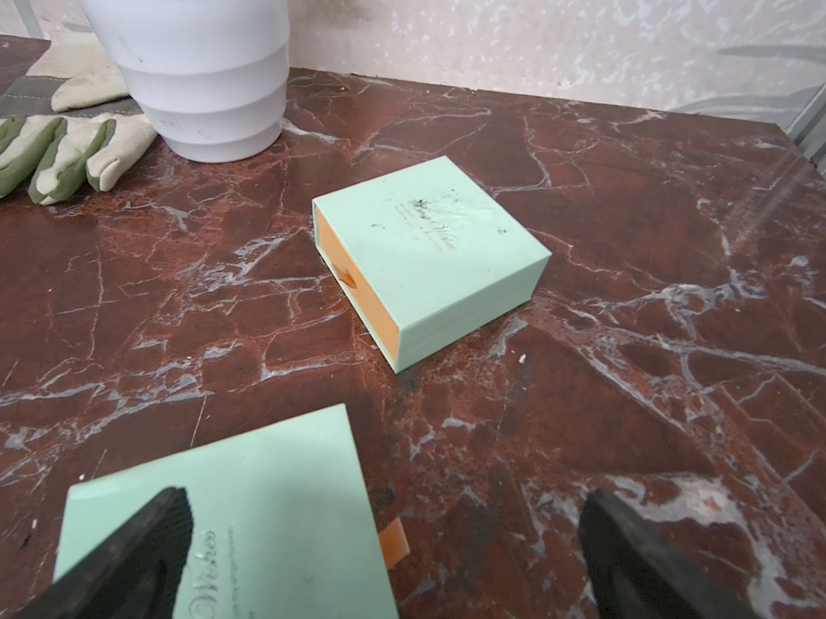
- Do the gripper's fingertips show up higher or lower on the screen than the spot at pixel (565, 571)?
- Higher.
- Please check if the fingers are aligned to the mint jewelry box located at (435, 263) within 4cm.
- yes
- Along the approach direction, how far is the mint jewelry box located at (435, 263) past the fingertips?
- 11.3cm forward.
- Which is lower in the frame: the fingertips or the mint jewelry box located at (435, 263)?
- The fingertips.
